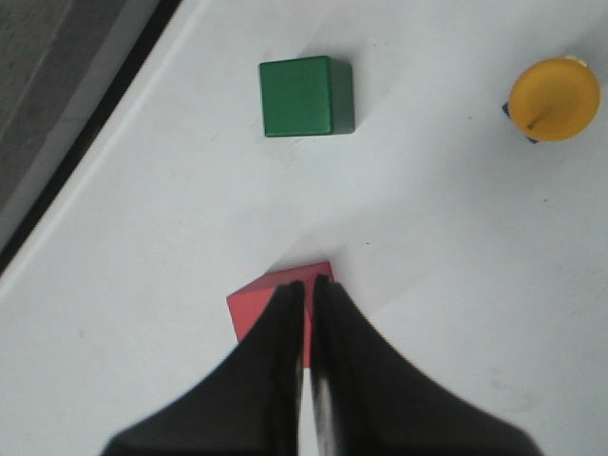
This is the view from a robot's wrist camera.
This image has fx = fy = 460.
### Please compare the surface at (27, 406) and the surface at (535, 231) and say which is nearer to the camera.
The surface at (27, 406) and the surface at (535, 231) differ in depth, and the closer of them is the surface at (535, 231).

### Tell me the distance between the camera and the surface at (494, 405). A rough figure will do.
The surface at (494, 405) has a depth from the camera of 0.32 metres.

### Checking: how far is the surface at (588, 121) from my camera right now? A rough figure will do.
The surface at (588, 121) appears at a camera distance of 0.22 metres.

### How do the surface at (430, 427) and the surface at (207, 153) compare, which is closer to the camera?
Comparing the surface at (430, 427) with the surface at (207, 153), the nearer to the camera is the surface at (430, 427).

